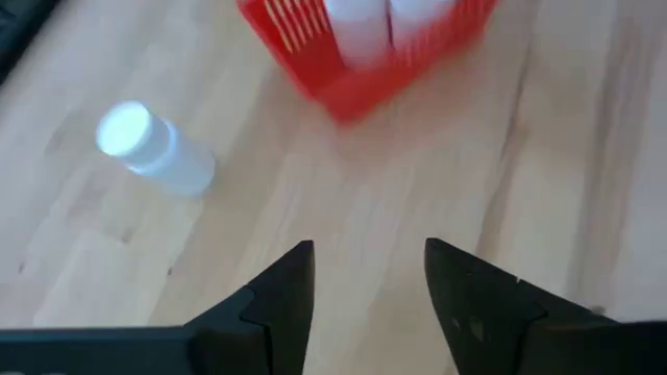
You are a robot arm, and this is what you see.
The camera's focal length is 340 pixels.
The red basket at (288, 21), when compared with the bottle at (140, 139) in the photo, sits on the right.
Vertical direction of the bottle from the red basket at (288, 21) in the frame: down
